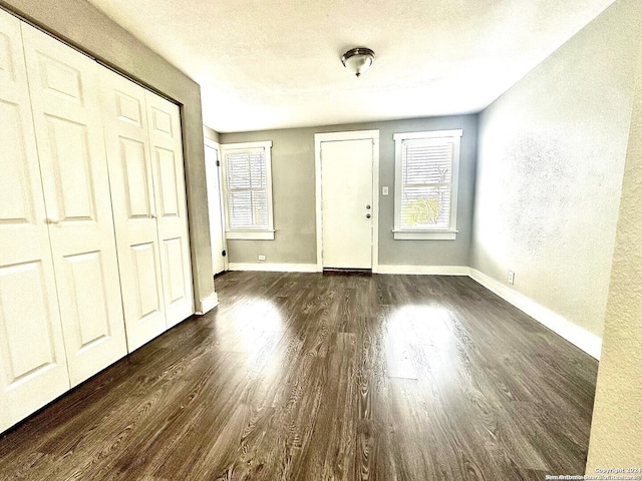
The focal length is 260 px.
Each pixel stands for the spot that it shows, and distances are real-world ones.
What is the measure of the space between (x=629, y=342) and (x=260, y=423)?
53.6 inches

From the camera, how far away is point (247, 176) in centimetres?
418

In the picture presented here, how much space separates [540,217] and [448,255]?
5.23ft

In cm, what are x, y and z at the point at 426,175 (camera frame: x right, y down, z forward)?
(151, -93, 368)

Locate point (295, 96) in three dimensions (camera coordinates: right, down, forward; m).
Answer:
(-0.28, -1.58, 2.82)

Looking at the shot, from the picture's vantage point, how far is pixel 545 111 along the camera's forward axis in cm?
218

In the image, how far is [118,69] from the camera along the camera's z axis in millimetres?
1718

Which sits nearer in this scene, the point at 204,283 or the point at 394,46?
the point at 394,46

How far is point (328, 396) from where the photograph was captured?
1402mm

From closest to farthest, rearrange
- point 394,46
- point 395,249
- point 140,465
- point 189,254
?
1. point 140,465
2. point 394,46
3. point 189,254
4. point 395,249

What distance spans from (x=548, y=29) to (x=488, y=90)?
102 cm

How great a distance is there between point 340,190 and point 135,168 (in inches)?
105

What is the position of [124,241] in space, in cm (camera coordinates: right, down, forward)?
(-137, 0, 180)

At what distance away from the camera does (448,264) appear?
3.80 m

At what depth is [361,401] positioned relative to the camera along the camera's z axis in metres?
1.36

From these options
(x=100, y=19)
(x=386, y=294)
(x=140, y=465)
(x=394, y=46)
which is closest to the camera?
(x=140, y=465)

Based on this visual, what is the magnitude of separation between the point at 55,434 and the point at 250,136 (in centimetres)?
385

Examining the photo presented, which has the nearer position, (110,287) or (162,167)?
(110,287)

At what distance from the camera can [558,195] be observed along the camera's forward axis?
6.68ft

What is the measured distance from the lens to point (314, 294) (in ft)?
10.1

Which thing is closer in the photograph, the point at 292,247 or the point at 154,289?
the point at 154,289

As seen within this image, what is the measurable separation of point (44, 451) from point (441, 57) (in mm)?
3402

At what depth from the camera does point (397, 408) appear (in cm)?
131
